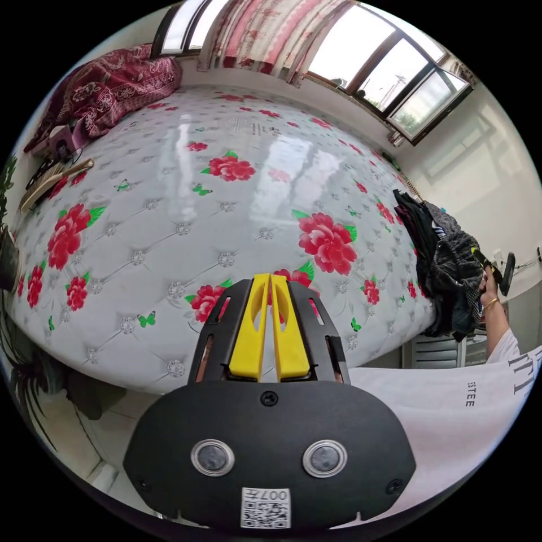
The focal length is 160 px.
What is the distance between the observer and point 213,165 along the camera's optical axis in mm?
438

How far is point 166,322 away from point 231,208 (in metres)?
0.32

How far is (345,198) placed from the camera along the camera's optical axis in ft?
1.98

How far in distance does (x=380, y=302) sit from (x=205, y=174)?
0.71 metres

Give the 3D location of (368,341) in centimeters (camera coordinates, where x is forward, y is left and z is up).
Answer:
(40.1, -28.2, -19.6)

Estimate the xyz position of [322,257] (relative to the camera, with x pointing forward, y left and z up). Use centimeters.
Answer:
(44.0, -13.9, 5.1)

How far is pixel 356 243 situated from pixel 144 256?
25.11 inches

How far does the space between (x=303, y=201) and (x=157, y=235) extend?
44.8 centimetres

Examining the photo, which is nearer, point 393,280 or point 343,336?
point 343,336

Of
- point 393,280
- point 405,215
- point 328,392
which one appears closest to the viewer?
point 328,392

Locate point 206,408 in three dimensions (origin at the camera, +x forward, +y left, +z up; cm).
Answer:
(4.2, 2.4, -4.8)

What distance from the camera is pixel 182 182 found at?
0.38 meters

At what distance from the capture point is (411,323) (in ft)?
1.65

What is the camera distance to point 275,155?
0.56 meters

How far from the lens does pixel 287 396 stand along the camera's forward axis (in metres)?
0.05

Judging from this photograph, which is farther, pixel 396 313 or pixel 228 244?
pixel 396 313

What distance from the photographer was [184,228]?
1.125ft

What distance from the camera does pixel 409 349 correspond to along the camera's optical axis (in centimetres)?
146.5

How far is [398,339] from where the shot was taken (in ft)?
1.52

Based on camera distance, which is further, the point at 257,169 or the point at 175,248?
the point at 257,169

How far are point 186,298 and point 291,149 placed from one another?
30.45 inches

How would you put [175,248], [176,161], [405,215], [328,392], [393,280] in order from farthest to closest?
[405,215] → [393,280] → [176,161] → [175,248] → [328,392]

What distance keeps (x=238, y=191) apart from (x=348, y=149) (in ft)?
3.83
